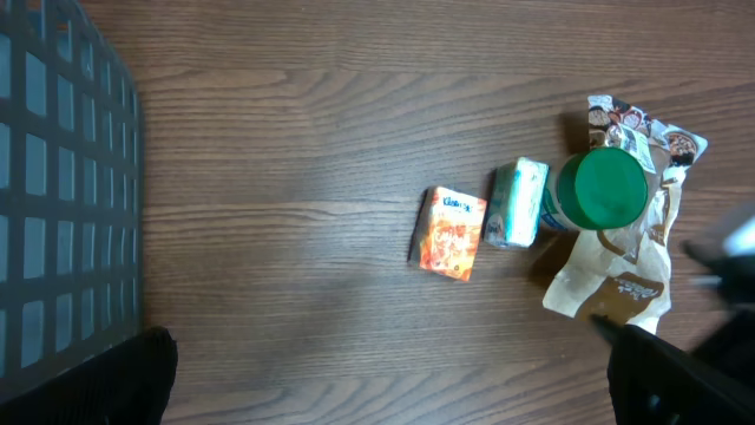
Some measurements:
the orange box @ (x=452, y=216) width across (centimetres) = 5.5
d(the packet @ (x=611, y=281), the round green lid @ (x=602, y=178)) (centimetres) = 10.6
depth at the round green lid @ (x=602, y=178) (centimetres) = 30.0
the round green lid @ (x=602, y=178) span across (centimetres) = 6.9
